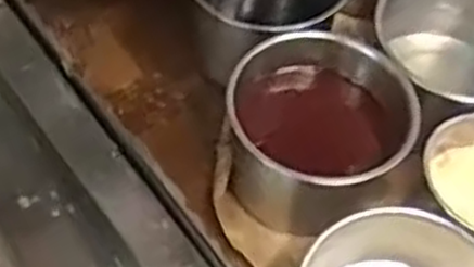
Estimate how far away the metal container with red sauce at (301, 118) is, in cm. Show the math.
Edges: (314, 30), (314, 238)
True span: about 18.3 cm
Span in pixels = 238 - 30 = 208 px
Focal length: about 850 px
Distance from the camera = focal length * true span / span in pixels = 850 * 18.3 / 208 = 74.8 cm
